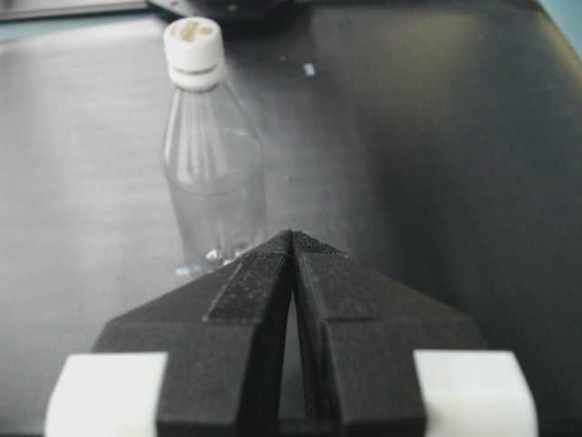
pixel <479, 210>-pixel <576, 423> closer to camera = pixel <576, 423>
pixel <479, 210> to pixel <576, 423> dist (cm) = 18.8
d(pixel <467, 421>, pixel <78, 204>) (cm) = 52.3
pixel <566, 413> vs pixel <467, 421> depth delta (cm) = 30.0
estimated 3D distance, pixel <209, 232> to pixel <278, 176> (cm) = 14.0
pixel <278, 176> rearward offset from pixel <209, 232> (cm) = 12.1
